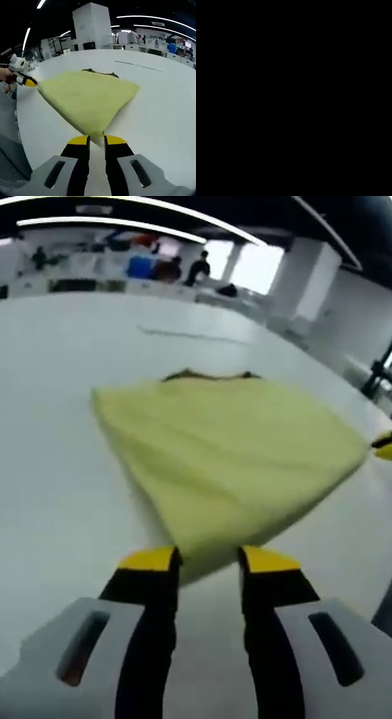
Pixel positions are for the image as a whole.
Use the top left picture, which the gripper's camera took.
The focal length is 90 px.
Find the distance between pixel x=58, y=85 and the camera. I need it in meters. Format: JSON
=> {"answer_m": 0.295}
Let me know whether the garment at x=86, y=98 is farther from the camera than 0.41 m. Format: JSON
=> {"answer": false}
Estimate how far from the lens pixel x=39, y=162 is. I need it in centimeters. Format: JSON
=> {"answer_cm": 9.4}
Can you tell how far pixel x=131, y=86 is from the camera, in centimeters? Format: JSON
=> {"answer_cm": 23.9}
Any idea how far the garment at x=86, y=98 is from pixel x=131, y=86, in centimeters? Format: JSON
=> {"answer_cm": 13.3}
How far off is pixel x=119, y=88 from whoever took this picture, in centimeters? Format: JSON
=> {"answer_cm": 23.1}
